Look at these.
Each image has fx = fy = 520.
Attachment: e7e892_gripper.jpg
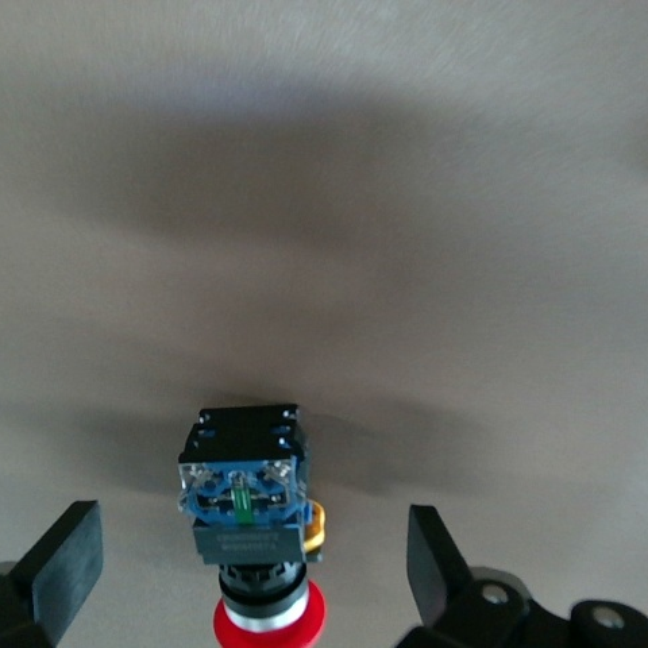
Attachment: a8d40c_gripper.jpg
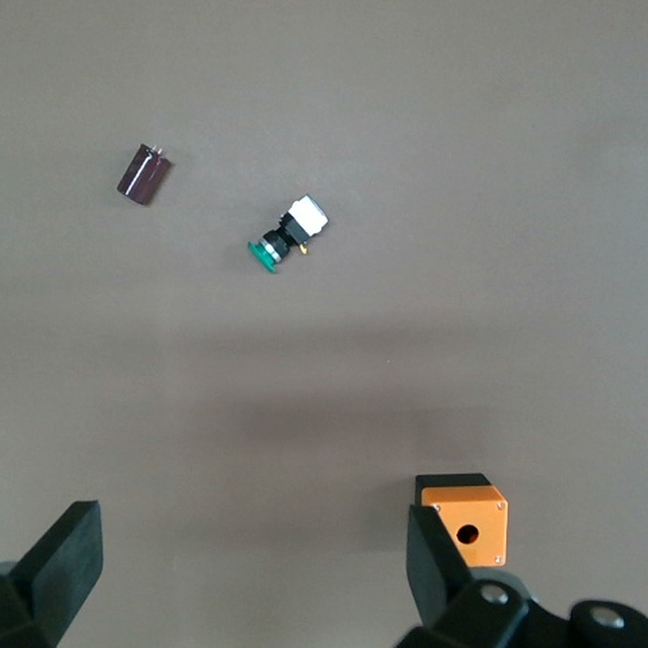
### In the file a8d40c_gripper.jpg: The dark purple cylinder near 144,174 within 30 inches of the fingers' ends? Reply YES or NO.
YES.

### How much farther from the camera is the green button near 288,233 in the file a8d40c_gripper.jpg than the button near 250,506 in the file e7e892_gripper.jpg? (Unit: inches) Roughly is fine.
14 inches.

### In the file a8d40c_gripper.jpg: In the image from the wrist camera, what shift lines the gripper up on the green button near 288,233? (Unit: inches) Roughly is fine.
0 inches right, 4 inches up.

